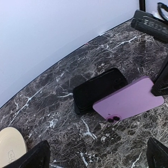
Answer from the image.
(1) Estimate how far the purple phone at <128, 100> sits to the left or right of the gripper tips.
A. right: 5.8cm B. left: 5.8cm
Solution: A.
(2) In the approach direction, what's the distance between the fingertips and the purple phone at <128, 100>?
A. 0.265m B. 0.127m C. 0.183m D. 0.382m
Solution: B.
